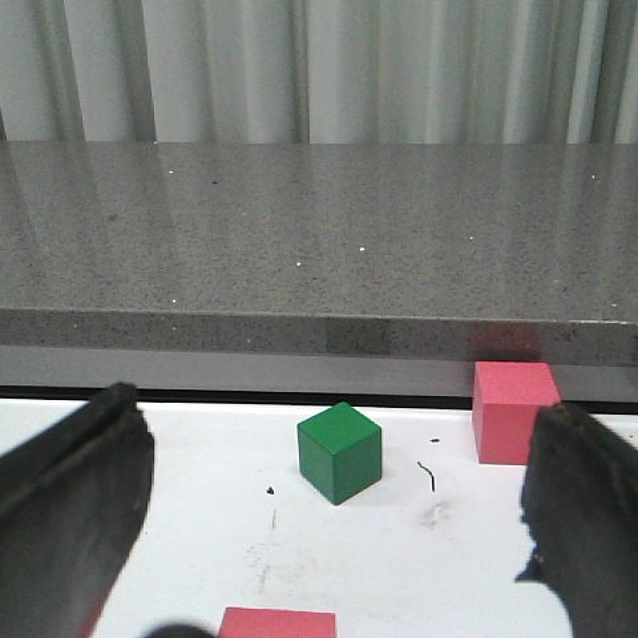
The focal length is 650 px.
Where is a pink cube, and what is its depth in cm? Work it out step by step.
Location: (511, 391)
Endpoints: (515, 362), (515, 463)
Apparent size = 463 − 362 = 101 px
Physical size ≈ 8.2 cm
Depth = focal length × physical size ÷ apparent size = 650 × 8.2 ÷ 101 = 52.8 cm
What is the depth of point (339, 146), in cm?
112.5
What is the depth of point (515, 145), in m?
1.115
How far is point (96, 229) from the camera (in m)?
0.766
